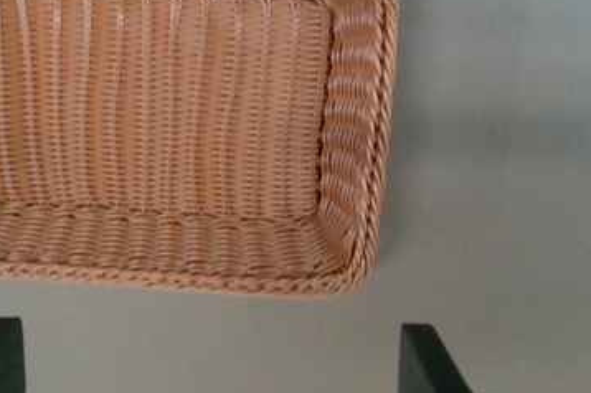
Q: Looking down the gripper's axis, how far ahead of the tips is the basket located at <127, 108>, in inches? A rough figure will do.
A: 13
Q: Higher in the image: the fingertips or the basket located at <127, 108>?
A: the basket located at <127, 108>
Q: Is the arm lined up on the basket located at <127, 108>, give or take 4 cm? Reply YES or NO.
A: NO
